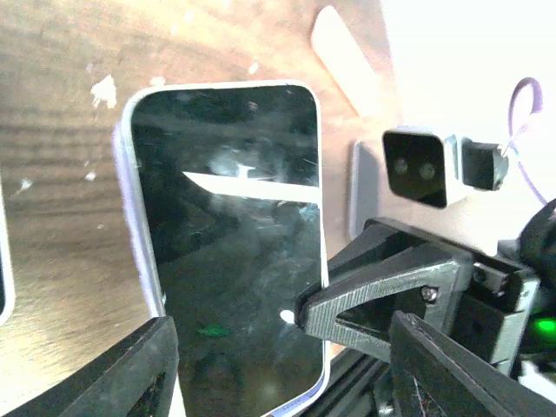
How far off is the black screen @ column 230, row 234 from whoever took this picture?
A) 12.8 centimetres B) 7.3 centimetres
A
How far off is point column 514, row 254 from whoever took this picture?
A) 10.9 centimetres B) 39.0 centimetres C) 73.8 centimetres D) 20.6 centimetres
D
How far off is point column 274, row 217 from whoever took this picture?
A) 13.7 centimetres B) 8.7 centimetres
A
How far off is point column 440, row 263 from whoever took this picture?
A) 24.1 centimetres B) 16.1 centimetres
B
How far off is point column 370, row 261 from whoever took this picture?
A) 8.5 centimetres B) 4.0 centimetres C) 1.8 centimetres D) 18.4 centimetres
D
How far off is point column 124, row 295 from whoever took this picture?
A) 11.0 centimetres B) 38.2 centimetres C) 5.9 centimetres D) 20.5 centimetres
D
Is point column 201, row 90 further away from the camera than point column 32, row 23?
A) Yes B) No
B
